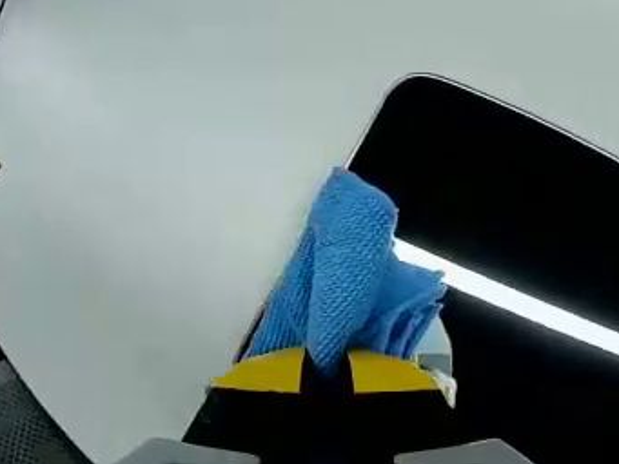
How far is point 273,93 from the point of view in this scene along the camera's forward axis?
0.177 metres

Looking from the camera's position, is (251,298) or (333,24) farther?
(333,24)

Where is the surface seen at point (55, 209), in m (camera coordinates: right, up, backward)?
(-0.149, 0.009, -0.189)

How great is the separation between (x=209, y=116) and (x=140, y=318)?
10.4 cm

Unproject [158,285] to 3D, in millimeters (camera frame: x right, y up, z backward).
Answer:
(-67, -26, -162)

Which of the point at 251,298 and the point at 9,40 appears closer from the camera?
the point at 251,298

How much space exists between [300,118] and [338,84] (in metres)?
0.025

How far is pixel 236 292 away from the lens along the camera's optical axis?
154 millimetres

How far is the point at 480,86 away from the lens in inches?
6.12

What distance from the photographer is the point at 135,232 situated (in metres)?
0.172

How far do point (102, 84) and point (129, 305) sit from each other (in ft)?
0.476

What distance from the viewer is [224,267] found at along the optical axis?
158 mm

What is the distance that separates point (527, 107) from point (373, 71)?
76mm

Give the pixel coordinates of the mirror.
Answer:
[574,229]

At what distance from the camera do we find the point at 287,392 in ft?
0.268

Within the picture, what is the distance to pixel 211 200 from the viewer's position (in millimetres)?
168

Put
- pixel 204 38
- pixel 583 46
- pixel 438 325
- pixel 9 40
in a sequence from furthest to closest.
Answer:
1. pixel 9 40
2. pixel 204 38
3. pixel 583 46
4. pixel 438 325

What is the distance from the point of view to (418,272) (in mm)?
112
